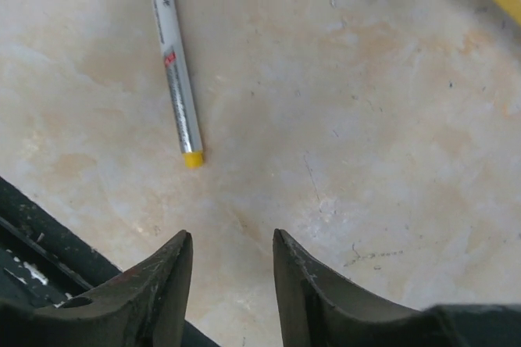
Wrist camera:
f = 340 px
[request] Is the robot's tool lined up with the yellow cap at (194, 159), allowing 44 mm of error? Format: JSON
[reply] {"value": true}
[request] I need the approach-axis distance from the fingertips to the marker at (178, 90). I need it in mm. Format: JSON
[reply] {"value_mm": 64}
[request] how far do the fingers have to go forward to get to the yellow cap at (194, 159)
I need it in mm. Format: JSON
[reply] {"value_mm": 41}
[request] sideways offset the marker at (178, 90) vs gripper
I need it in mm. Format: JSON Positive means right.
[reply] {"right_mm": -27}
